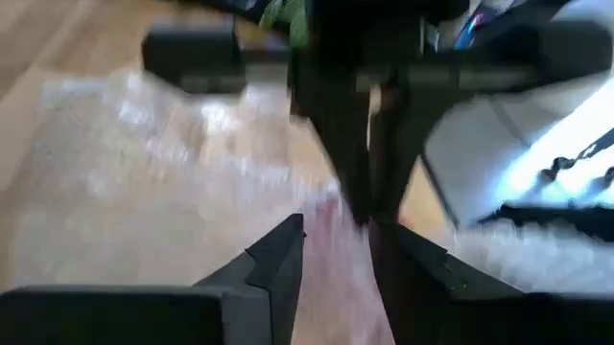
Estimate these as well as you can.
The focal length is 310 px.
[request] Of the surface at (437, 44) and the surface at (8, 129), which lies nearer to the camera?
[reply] The surface at (437, 44) is closer to the camera.
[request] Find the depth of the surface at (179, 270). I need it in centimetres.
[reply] Roughly 23.6 centimetres from the viewpoint.
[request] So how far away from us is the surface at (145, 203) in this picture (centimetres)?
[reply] Somewhere near 26.3 centimetres.
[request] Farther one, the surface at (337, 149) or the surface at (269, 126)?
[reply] The surface at (269, 126) is further.
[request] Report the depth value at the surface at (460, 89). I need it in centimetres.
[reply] The depth is 13.6 centimetres.
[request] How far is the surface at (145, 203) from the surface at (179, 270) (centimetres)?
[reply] Around 6.9 centimetres, point to point.
